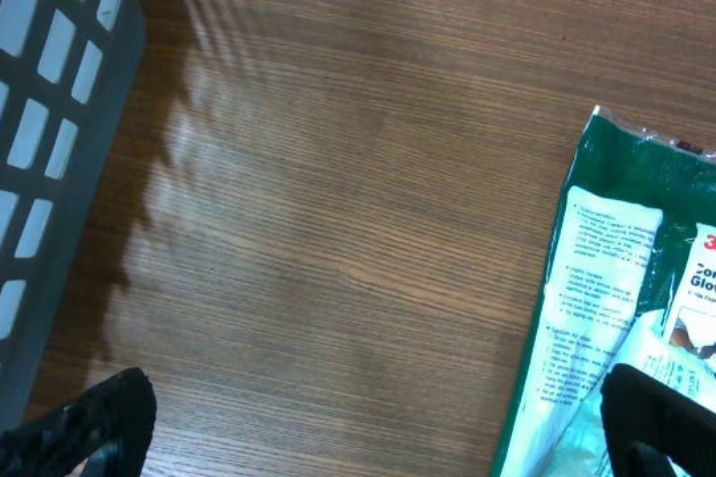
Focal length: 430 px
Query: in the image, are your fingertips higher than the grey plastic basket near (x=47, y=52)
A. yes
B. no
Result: B. no
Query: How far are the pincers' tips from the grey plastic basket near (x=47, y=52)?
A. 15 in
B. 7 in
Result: B. 7 in
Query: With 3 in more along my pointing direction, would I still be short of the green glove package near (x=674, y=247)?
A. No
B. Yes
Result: B. Yes
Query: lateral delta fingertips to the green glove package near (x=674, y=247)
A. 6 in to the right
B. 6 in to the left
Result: A. 6 in to the right
